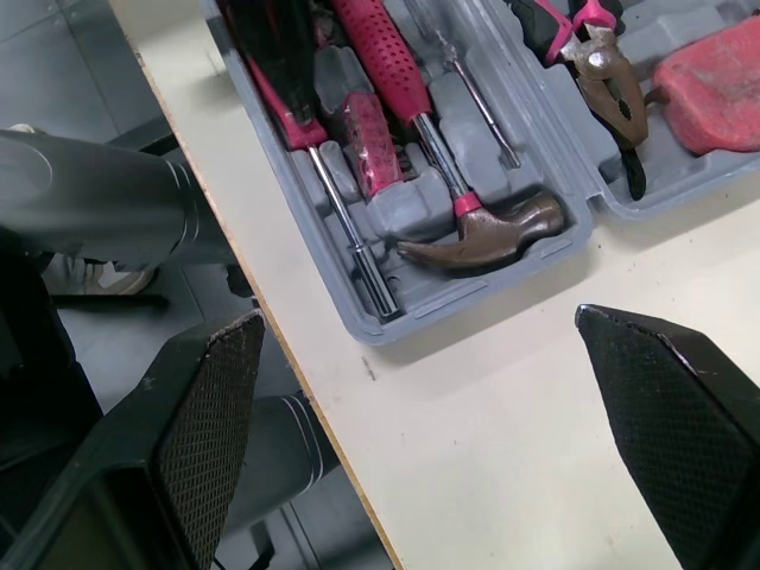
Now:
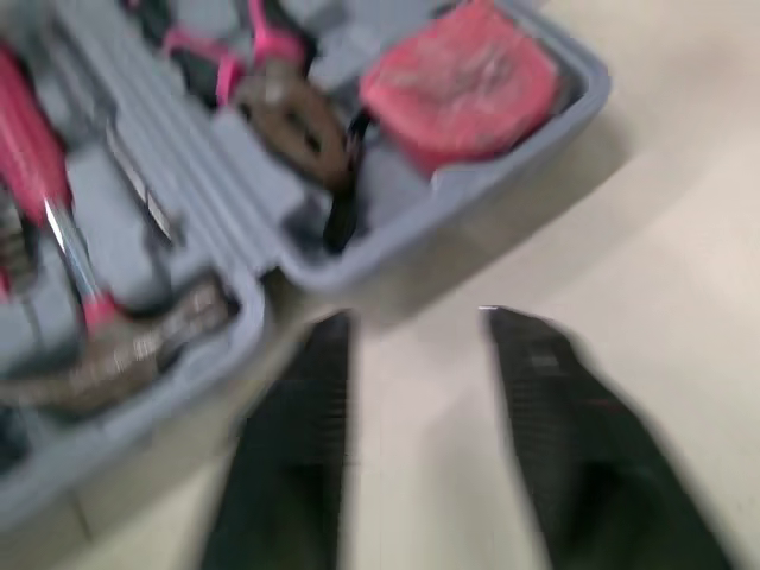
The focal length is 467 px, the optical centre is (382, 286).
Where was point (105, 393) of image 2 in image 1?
[483, 259]
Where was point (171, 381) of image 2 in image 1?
[529, 258]
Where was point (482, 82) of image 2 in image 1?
[758, 92]
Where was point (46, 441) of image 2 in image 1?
[437, 282]
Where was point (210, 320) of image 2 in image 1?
[553, 223]
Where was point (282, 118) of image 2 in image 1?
[601, 82]
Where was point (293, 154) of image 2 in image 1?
[611, 116]
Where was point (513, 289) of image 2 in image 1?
[734, 235]
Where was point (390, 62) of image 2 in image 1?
[690, 57]
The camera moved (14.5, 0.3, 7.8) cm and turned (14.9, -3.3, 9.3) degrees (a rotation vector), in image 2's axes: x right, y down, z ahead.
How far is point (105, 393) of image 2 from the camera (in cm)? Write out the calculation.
In image 1: (483, 259)
Lens distortion: small
Corrected for the turn = (483, 259) rotated by (-14.9, 3.3, -9.3) degrees = (517, 363)
Parallax in x = 517 − 105 = 412 px
Pixels from centre = 517 − 382 = 135 px
Depth = (focal length × move right − pixels from centre × move ahead) / parallax = (467 × 14.5 − 135 × 7.8) / 412 = (6771.5 − 1053) / 412 = 5718.5 / 412 = 13.9 cm
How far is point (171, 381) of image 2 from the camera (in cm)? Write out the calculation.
In image 1: (529, 258)
Lens distortion: small
Corrected for the turn = (529, 258) rotated by (-14.9, 3.3, -9.3) degrees = (564, 354)
Parallax in x = 564 − 171 = 393 px
Pixels from centre = 564 − 382 = 182 px
Depth = (focal length × move right − pixels from centre × move ahead) / parallax = (467 × 14.5 − 182 × 7.8) / 393 = (6771.5 − 1419.6) / 393 = 5351.9 / 393 = 13.6 cm
